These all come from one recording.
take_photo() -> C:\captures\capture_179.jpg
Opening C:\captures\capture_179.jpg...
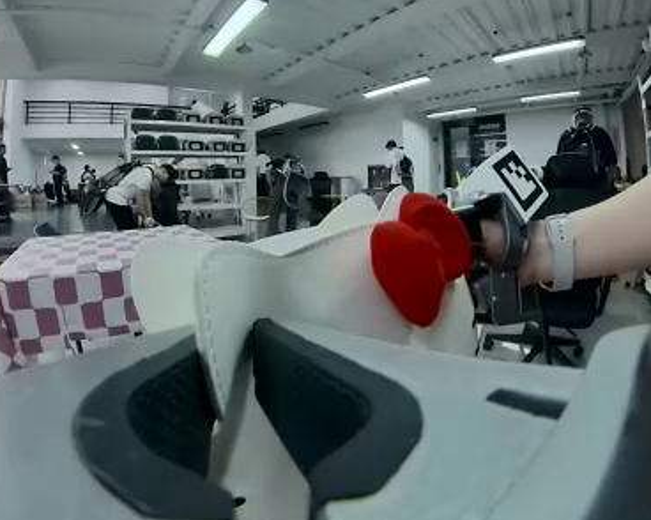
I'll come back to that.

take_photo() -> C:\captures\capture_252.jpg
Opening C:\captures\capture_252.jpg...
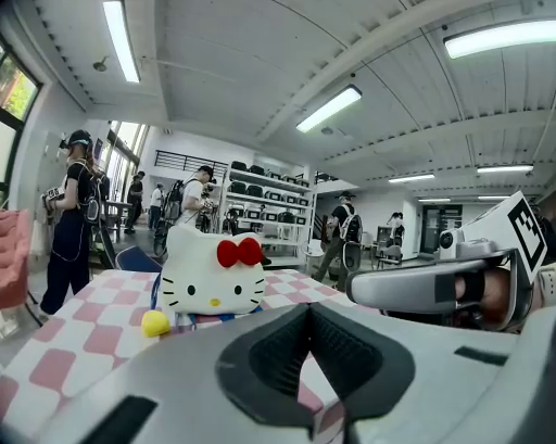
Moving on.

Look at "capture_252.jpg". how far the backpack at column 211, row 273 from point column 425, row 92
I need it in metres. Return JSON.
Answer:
{"result_m": 2.90}
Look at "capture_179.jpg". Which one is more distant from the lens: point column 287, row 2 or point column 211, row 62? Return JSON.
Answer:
{"result": "point column 211, row 62"}
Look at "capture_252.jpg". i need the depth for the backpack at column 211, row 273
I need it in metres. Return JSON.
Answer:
{"result_m": 0.35}
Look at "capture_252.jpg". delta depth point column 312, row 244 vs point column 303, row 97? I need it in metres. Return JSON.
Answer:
{"result_m": 1.61}
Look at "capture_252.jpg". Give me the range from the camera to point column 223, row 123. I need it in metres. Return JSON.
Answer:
{"result_m": 3.15}
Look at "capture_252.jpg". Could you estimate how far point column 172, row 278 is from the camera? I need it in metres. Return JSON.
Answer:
{"result_m": 0.32}
